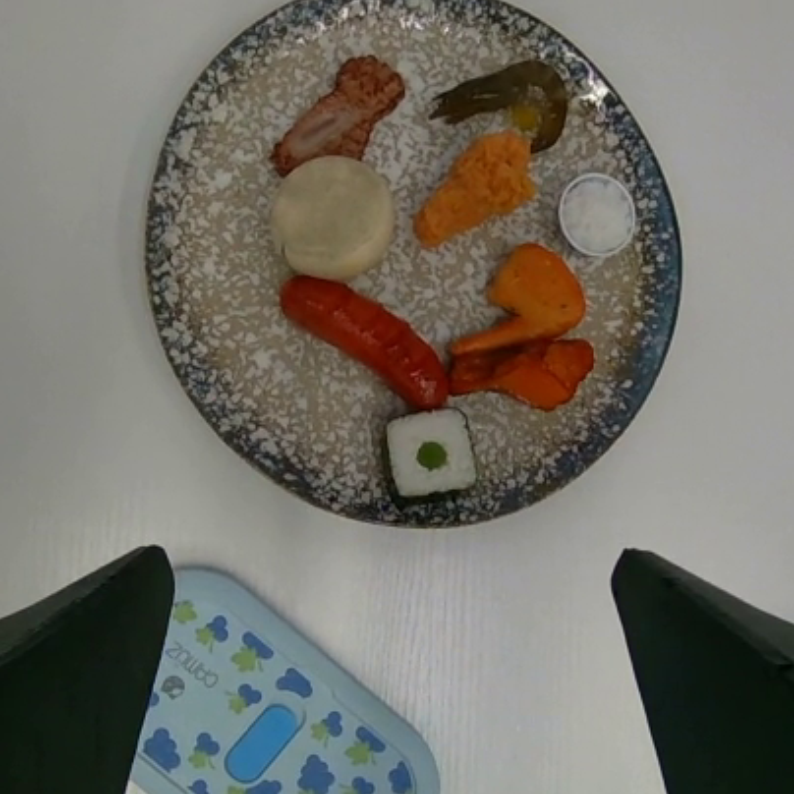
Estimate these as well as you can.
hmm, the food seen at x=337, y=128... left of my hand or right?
Left.
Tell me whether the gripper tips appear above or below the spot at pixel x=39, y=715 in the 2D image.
Above.
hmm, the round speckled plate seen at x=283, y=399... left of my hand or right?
Left.
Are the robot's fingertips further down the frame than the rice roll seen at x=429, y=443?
Yes.
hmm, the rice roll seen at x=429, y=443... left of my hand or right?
Right.
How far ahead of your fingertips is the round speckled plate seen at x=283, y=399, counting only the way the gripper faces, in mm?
189 mm.
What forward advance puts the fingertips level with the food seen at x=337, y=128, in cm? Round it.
29 cm.
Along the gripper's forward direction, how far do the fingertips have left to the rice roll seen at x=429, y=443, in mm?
166 mm.
